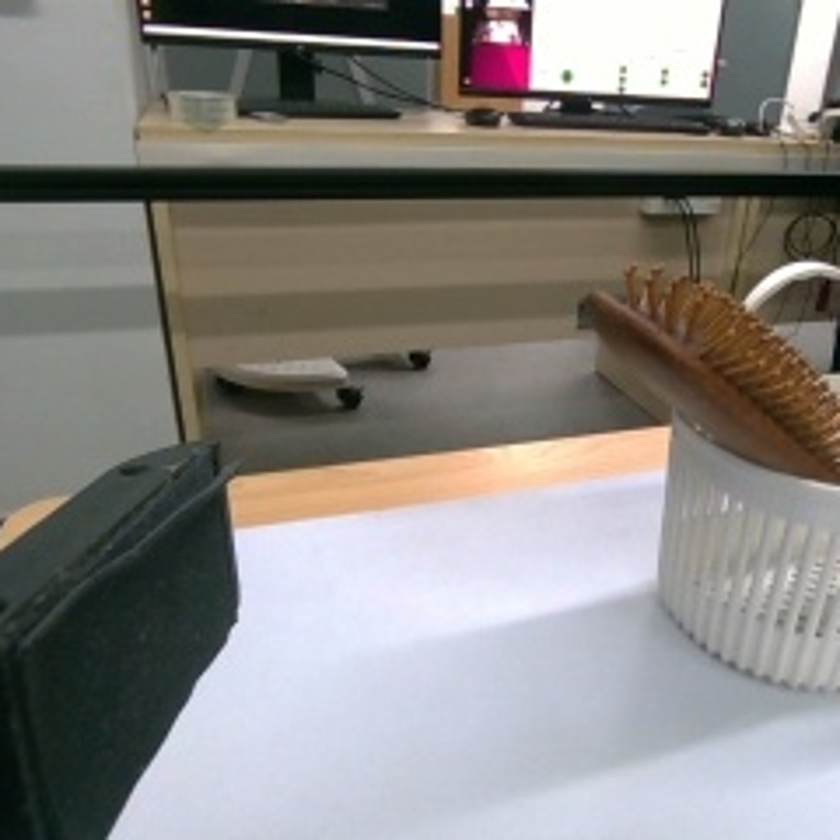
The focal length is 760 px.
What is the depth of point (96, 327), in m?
1.271
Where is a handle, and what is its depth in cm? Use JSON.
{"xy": [806, 271], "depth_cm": 34.4}
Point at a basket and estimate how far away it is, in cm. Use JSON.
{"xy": [806, 565], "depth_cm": 28.9}
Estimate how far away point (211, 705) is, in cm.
29.7
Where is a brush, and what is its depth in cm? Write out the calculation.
Location: (719, 365)
Endpoints: (694, 422), (775, 335)
Span in the image = sqrt((775 - 694)^2 + (422 - 335)^2) = 119 px
Actual span ≈ 4.1 cm
Distance from the camera = focal length * actual span / span in the image = 760 * 4.1 / 119 = 26.2 cm
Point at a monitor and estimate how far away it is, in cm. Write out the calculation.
Location: (586, 54)
Endpoints: (460, 56), (715, 56)
Span in the image = 715 - 460 = 255 px
Actual span ≈ 60.4 cm
Distance from the camera = focal length * actual span / span in the image = 760 * 60.4 / 255 = 180.0 cm
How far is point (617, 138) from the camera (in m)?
1.492
